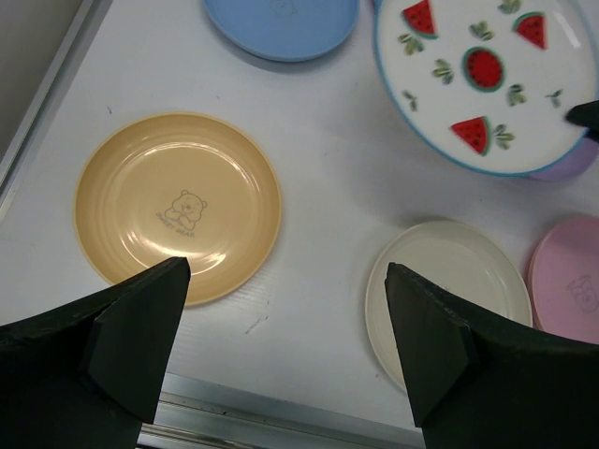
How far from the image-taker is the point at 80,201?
0.346 metres

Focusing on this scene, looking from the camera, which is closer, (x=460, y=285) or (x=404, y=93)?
(x=404, y=93)

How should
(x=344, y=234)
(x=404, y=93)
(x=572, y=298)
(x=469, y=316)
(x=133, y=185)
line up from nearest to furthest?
(x=469, y=316)
(x=404, y=93)
(x=133, y=185)
(x=344, y=234)
(x=572, y=298)

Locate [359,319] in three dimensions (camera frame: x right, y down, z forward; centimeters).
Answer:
(6.5, 9.8, 39.5)

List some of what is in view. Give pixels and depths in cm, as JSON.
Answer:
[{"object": "cream plate", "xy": [460, 260], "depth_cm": 43.1}, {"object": "pink plate", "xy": [569, 276], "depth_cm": 45.6}]

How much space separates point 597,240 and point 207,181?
1.634 ft

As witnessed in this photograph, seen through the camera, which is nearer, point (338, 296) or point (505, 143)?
point (505, 143)

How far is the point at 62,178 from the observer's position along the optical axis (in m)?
0.368

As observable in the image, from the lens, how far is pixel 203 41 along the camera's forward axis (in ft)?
1.412

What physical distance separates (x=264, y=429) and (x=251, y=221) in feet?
0.679

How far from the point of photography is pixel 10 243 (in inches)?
13.65

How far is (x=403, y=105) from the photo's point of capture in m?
0.273

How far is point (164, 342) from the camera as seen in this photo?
126 mm

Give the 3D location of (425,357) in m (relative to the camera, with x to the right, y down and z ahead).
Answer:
(0.035, 0.036, 0.102)

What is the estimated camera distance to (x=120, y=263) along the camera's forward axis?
1.148 ft

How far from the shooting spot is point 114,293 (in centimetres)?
10.2

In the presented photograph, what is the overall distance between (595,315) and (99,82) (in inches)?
25.40

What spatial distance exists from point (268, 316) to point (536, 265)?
332mm
